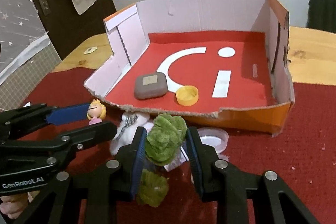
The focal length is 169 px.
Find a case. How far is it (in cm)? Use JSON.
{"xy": [151, 85], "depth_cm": 23.7}
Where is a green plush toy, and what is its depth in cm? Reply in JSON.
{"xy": [165, 141], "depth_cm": 10.2}
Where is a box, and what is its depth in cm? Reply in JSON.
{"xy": [280, 51], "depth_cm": 18.6}
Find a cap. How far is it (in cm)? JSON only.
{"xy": [187, 95], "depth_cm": 22.7}
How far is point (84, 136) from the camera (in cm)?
11.9
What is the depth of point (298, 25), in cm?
98.9
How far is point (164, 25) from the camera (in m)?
0.346
